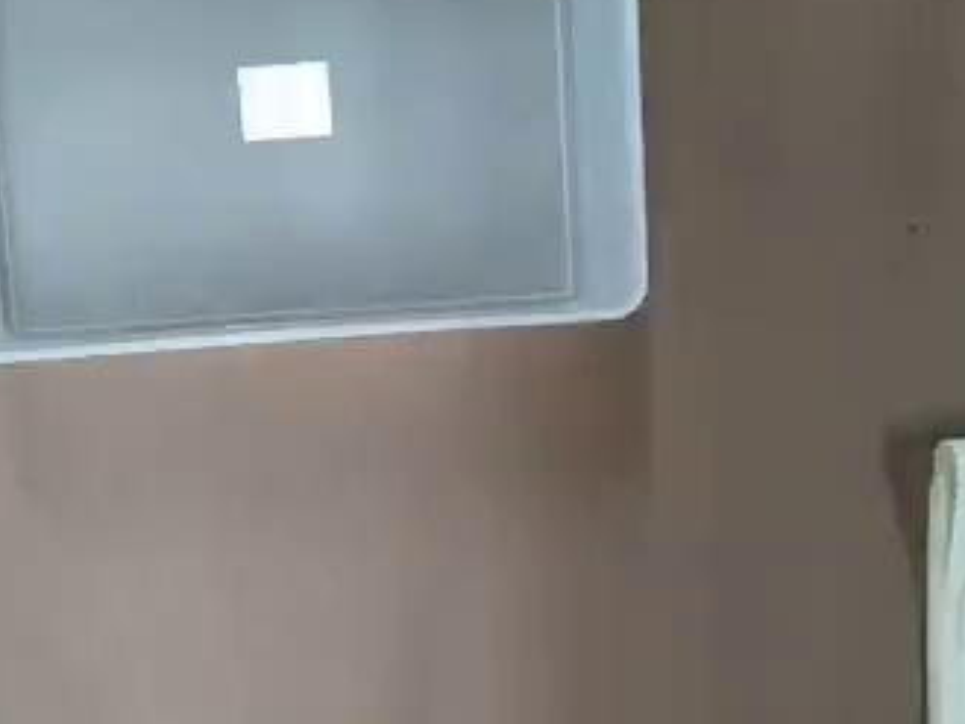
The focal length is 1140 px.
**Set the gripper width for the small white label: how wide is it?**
1.8 inches.

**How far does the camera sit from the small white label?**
22.7 inches.

